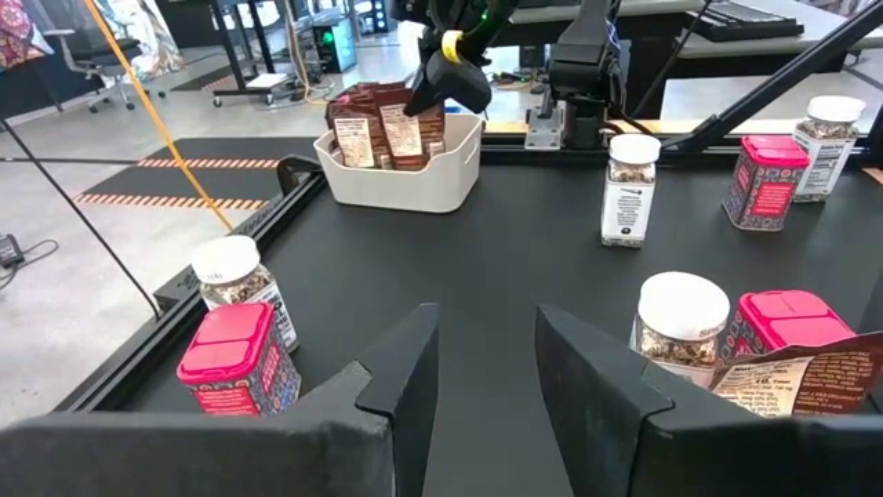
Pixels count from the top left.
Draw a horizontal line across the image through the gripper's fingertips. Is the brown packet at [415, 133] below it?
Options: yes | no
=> no
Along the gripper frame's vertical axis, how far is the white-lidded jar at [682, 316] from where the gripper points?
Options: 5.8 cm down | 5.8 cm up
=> 5.8 cm down
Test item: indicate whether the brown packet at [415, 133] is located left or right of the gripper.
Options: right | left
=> left
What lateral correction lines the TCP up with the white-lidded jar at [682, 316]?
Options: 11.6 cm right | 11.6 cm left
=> 11.6 cm right
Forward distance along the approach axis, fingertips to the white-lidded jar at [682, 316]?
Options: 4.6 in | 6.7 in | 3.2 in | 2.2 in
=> 4.6 in
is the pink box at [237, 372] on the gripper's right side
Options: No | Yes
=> No
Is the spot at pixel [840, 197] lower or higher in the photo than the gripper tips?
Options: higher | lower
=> higher
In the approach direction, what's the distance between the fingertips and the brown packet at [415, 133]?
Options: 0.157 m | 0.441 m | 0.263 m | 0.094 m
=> 0.441 m
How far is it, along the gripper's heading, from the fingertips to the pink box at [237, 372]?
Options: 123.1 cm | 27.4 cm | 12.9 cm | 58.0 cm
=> 12.9 cm
